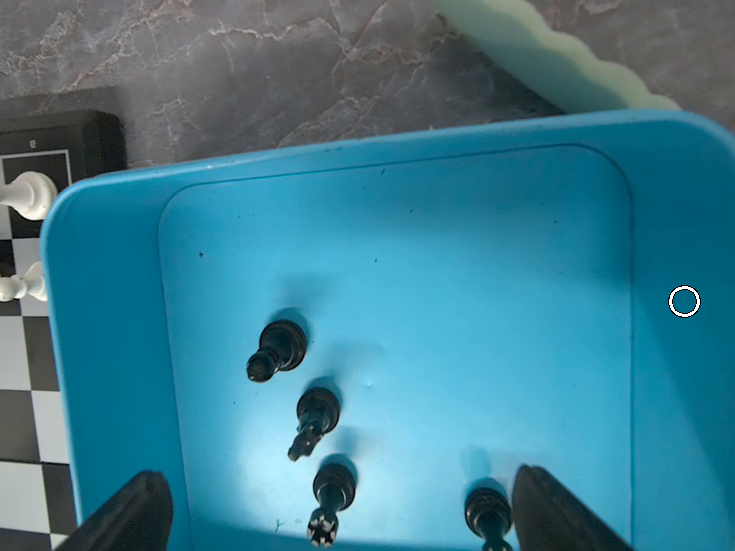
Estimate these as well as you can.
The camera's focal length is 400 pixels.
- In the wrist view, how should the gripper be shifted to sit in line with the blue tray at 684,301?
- Right by 9.5 cm; up by 2.9 cm
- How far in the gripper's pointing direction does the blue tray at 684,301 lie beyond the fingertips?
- ~3.0 cm
